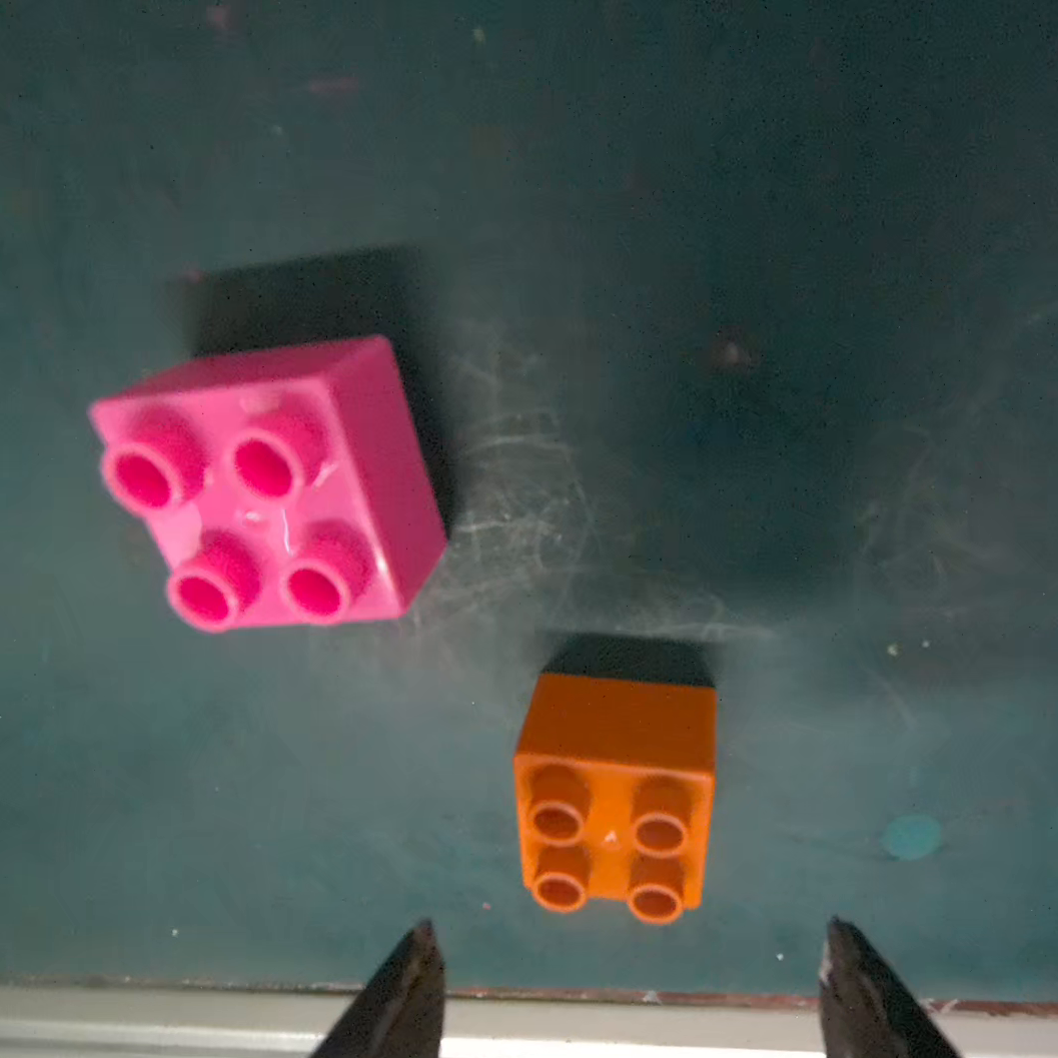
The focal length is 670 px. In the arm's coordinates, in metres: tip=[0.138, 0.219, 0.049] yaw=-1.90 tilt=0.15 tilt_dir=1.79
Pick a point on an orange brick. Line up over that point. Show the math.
Orange brick: at (615, 762)
Going straight down, the gripper lands at: (632, 849)
Error right in the image ≈ -0.003 m
Error up in the image ≈ 0.016 m
Image right, in the arm's axes = (cos(yaw), sin(yaw)) = (cos(-1.90), sin(-1.90)) = (-0.323, -0.946)
Image up, in the arm's axes = (-sin(yaw), cos(yaw)) = (0.946, -0.323)
Move = error right · image right + error up · image up = -0.003 · (-0.323, -0.946) + 0.016 · (0.946, -0.323) = (0.016, -0.002) m
Target = tip + move = (0.138, 0.219) + (0.016, -0.002) = (0.154, 0.217) m
Length of the move = √(0.016² + (-0.002)²) = 0.016 m
Lined up before moving (within 0.02 m)? 0.016 < 0.02, so yes
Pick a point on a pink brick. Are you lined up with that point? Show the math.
Pink brick: at (261, 449)
Going straight down, the gripper lands at: (632, 849)
Error right in the image ≈ -0.048 m
Error up in the image ≈ 0.062 m
Image right, in the arm's axes = (cos(yaw), sin(yaw)) = (cos(-1.90), sin(-1.90)) = (-0.323, -0.946)
Image up, in the arm's axes = (-sin(yaw), cos(yaw)) = (0.946, -0.323)
Move = error right · image right + error up · image up = -0.048 · (-0.323, -0.946) + 0.062 · (0.946, -0.323) = (0.074, 0.025) m
Target = tip + move = (0.138, 0.219) + (0.074, 0.025) = (0.212, 0.244) m
Length of the move = √(0.074² + 0.025²) = 0.078 m
Lined up (within 0.02 m)? 0.078 ≥ 0.02, so no
